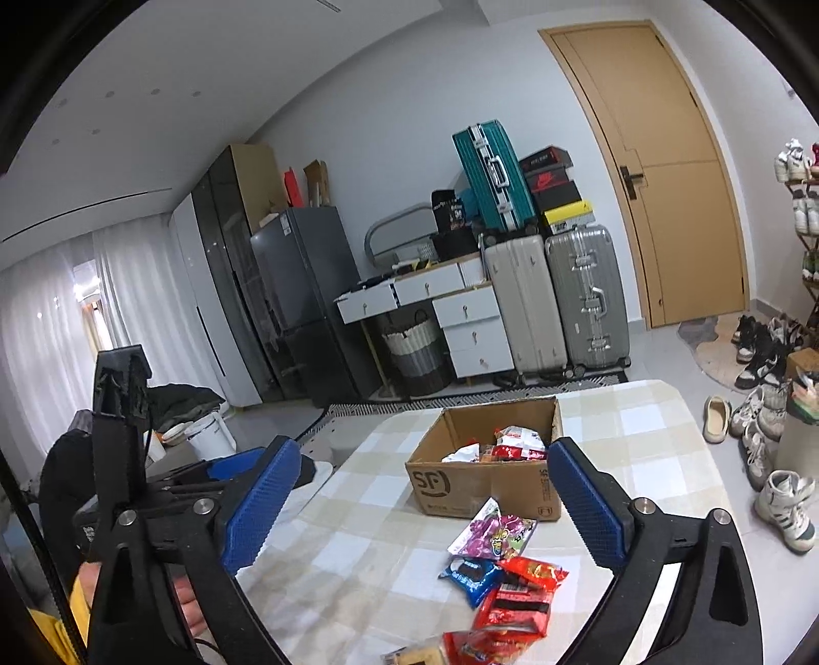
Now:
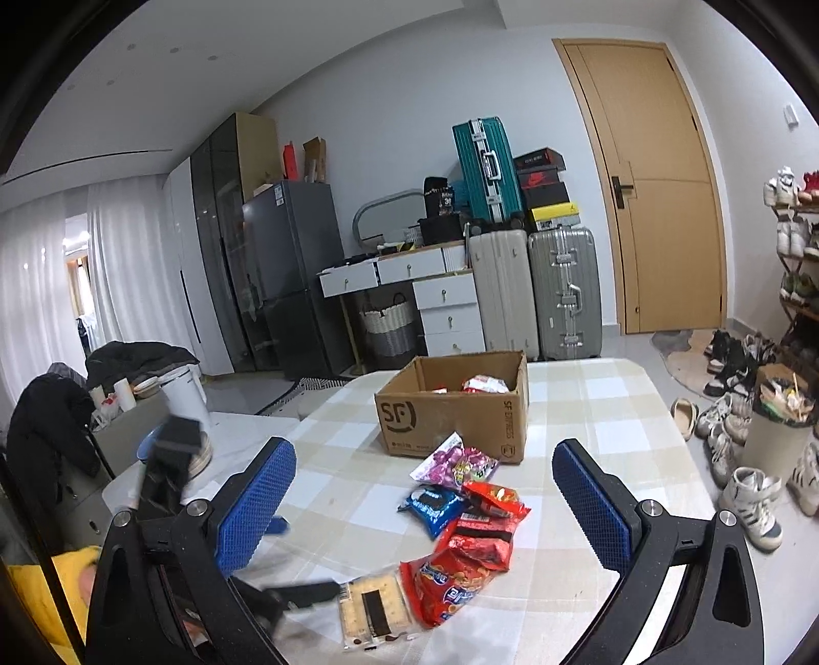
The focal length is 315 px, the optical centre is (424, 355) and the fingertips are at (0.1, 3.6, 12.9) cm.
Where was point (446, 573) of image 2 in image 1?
[486, 652]
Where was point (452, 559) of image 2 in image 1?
[491, 643]
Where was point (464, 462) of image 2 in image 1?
[501, 530]
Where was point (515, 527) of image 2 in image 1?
[552, 595]
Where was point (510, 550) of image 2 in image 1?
[547, 619]
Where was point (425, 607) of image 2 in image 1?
out of view
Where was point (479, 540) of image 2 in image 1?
[518, 614]
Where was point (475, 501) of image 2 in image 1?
[513, 576]
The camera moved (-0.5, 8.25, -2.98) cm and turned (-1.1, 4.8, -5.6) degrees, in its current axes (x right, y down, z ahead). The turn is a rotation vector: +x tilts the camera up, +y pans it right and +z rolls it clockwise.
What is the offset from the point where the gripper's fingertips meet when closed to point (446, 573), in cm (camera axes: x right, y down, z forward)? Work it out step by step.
Same point in image 1: (486, 652)
Lens distortion: too large to triangulate
Estimated depth ≈ 21.9 cm
Right of the camera ≈ 1.9 cm
Down from the camera ≈ 18.5 cm
From the fingertips = (right, down, depth) - fingertips = (1.9, 18.5, 21.9) - (0.1, 3.6, 12.9) = (1.8, 14.9, 9.0) cm
If I closed now, would that point be between the fingertips? no
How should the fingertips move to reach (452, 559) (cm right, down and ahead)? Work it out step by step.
Same point in image 1: (491, 643)
Lens distortion: too large to triangulate
Estimated depth ≈ 21.7 cm
Right of the camera ≈ 2.3 cm
Down from the camera ≈ 16.7 cm
From the fingertips = (right, down, depth) - fingertips = (2.3, 16.7, 21.7) - (0.1, 3.6, 12.9) = (2.2, 13.1, 8.8) cm
If I closed now, would that point be between the fingertips? no
